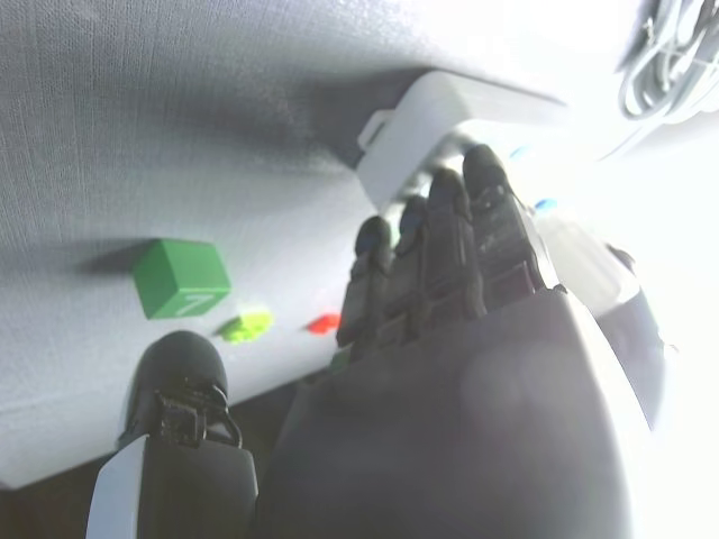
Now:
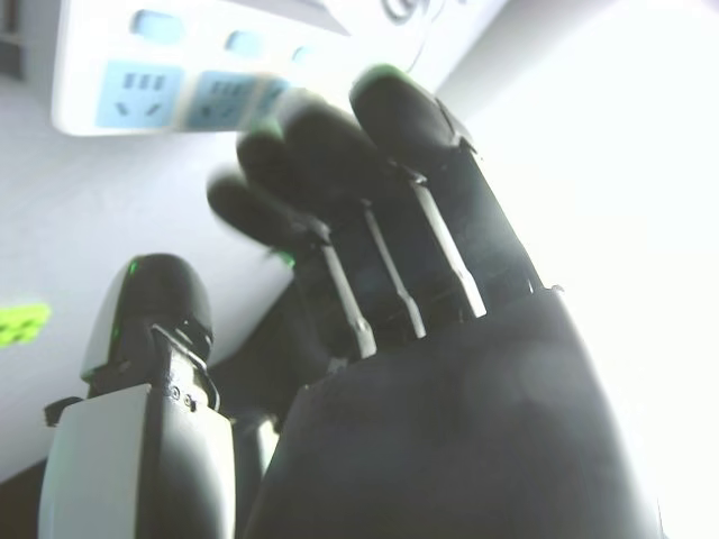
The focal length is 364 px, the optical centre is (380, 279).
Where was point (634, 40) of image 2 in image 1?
out of view
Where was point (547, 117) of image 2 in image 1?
out of view
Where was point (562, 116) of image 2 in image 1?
out of view
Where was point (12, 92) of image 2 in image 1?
[342, 163]
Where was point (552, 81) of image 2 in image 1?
out of view
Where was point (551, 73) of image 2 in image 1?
out of view
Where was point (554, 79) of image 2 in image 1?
out of view
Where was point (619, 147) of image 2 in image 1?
out of view
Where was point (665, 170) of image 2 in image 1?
out of view
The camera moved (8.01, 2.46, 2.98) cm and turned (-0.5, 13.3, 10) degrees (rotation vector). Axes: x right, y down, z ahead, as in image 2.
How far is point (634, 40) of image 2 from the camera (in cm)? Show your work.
Match in image 1: out of view, so can't triangulate
Depth by eye ~ 39.7 cm
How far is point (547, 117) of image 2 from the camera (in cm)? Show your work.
Match in image 1: out of view, so can't triangulate
Depth by eye ~ 47.6 cm
